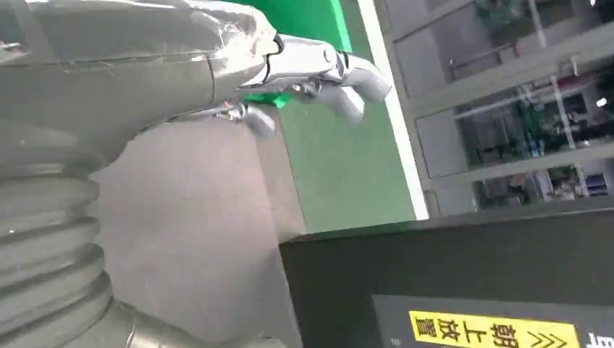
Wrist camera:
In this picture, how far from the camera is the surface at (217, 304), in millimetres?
Its depth is about 238 mm.
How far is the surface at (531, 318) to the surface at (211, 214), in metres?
0.222 m
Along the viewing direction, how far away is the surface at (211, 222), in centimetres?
I'd say 24.5 cm.
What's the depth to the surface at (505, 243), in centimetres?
17.9 cm or so.
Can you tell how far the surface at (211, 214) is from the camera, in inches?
The surface at (211, 214) sits about 9.7 in away.
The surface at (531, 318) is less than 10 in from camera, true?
yep
